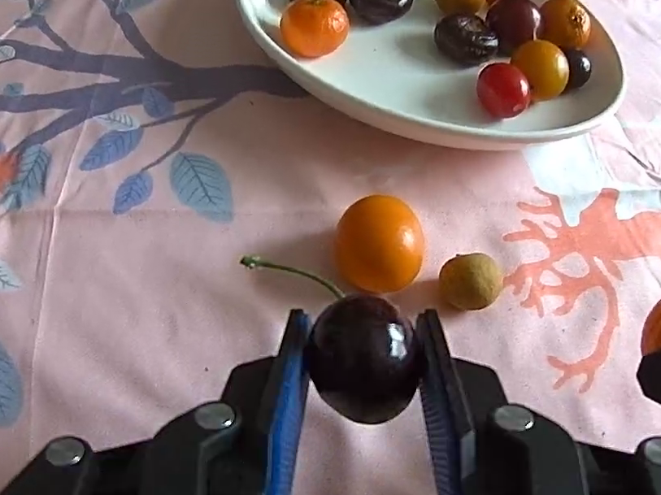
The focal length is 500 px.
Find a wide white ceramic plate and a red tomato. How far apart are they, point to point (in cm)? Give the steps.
Wide white ceramic plate: at (385, 77), depth ~ 28.0 cm
Red tomato: at (503, 89), depth ~ 25.6 cm
Gap in the image plane ~ 6.3 cm
Depth gap = 28.0 - 25.6 = 2.4 cm
Straight-line distance = sqrt(gap in the image plane**2 + depth gap**2) = sqrt(6.3**2 + 2.4**2) = 6.7 cm
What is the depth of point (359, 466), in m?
0.156
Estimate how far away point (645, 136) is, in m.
0.300
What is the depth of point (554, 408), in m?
0.180
